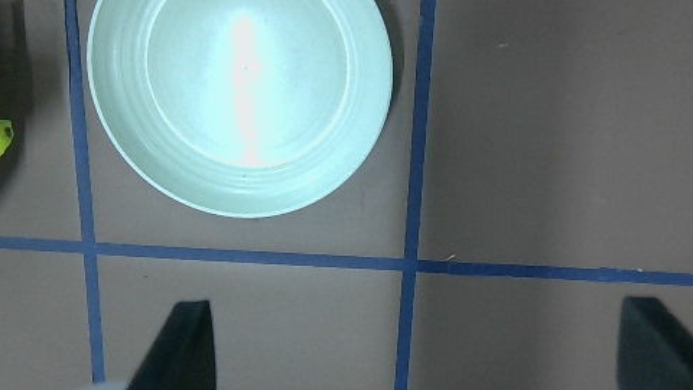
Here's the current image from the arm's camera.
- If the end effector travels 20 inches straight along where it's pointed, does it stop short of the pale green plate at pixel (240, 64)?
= No
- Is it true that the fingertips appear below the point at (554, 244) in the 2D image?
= Yes
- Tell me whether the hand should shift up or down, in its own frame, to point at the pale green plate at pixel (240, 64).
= up
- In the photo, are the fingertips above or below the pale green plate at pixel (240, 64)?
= Below
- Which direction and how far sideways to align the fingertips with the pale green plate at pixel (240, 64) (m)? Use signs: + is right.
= -0.103
